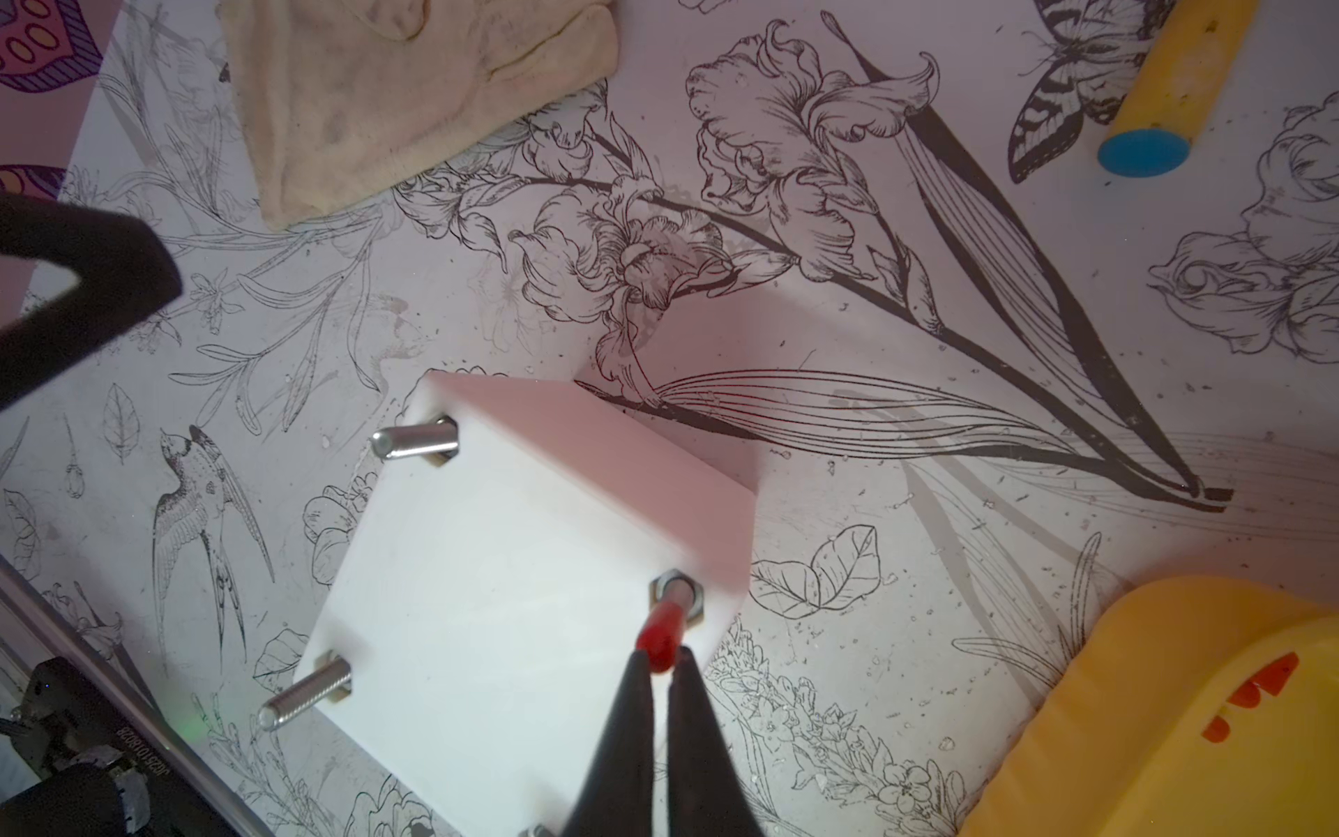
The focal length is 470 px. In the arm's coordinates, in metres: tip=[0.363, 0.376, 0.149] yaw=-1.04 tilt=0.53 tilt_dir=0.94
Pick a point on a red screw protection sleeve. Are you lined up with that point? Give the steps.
Red screw protection sleeve: pixel (662, 636)
Where the gripper would land: (681, 627)
Error right in the image: about 0.000 m
Error up in the image: about 0.007 m
Image right, in the arm's axes = (cos(yaw), sin(yaw)) = (cos(-1.04), sin(-1.04)) = (0.506, -0.862)
Image up, in the arm's axes = (-sin(yaw), cos(yaw)) = (0.862, 0.506)
Move = error right * image right + error up * image up = 0.000 * (0.506, -0.862) + 0.007 * (0.862, 0.506) = (0.006, 0.004) m
Goal = tip + move = (0.363, 0.376) + (0.006, 0.004) = (0.369, 0.380) m
Distance to move = sqrt(0.006^2 + 0.004^2) = 0.007 m
Lined up (within 0.02 m)? 0.007 < 0.02, so yes
